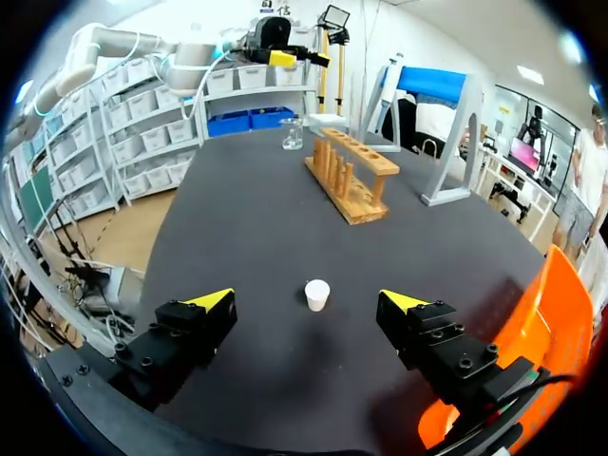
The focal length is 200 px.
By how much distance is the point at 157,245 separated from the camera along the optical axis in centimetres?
24.2

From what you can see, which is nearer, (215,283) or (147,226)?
(215,283)

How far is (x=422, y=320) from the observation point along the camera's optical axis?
0.062m

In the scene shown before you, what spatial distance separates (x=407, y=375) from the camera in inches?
4.72

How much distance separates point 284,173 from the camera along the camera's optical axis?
421 millimetres

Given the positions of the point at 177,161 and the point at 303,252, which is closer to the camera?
the point at 303,252

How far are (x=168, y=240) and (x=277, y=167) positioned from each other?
0.285 metres

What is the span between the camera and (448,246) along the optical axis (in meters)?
0.242

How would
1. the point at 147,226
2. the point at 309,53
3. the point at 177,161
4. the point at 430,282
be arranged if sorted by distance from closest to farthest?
1. the point at 430,282
2. the point at 309,53
3. the point at 147,226
4. the point at 177,161

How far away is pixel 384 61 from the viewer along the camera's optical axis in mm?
2018

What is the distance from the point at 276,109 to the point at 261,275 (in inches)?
92.46

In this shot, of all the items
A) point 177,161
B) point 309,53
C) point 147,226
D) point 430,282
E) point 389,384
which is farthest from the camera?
point 177,161

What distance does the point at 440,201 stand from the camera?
33.0 centimetres

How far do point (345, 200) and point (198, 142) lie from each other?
197.7 centimetres

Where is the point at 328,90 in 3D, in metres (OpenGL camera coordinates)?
(0.251, 1.665, -2.127)

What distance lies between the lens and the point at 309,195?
348 mm

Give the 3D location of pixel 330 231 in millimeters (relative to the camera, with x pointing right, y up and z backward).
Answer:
(30, -11, -274)

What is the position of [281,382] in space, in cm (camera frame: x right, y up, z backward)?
(-2.2, -13.0, -12.5)

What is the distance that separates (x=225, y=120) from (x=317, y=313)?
191.8 centimetres

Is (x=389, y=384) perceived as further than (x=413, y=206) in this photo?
No

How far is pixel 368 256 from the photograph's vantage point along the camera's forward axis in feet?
0.776

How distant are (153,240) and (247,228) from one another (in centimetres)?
158.6

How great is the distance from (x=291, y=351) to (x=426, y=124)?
1450 millimetres
